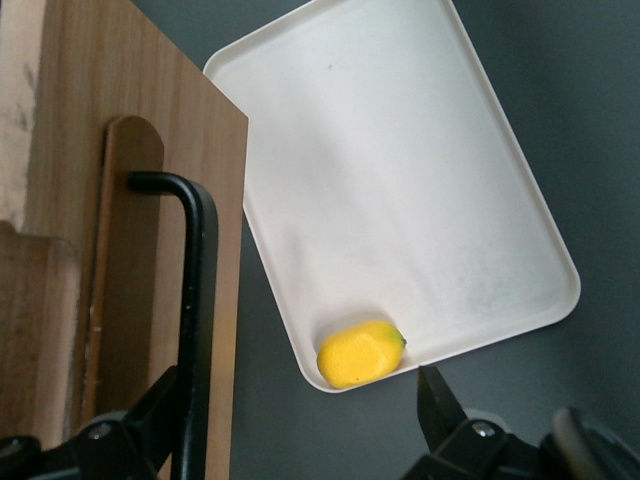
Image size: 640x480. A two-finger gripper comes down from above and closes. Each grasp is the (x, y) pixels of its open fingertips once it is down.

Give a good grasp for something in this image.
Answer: [[349, 313], [375, 386]]

